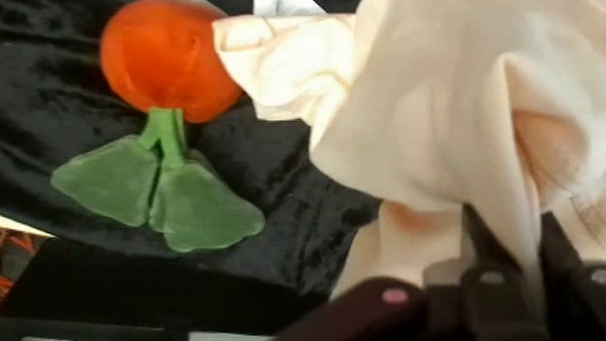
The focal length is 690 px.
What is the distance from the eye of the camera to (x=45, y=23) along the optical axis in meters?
0.455

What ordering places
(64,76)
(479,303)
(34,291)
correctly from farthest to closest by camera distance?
(34,291)
(64,76)
(479,303)

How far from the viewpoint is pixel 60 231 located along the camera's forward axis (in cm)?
51.4

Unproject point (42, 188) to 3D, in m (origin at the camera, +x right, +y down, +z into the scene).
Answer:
(-0.178, 0.012, 0.502)

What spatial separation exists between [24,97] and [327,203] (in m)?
0.213

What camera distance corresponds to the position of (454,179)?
159 mm

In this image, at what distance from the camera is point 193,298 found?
44.69 inches

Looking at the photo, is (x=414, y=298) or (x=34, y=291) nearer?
(x=414, y=298)

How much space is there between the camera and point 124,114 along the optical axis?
478mm

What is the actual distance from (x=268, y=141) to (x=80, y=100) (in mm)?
125

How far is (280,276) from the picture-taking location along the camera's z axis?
1.748 feet

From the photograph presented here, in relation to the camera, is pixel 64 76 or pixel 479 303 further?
pixel 64 76

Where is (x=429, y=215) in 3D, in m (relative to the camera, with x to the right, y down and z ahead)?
(0.031, 0.011, 0.169)

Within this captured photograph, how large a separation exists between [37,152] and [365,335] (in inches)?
16.90

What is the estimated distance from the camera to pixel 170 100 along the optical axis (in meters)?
0.413

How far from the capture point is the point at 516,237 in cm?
14.1
